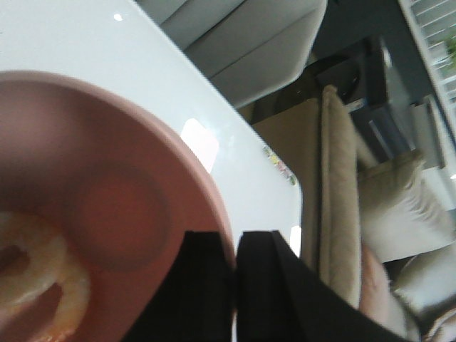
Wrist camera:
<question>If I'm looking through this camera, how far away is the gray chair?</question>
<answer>107.2 cm</answer>
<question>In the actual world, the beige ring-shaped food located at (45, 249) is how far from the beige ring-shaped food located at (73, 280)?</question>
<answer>1.8 cm</answer>
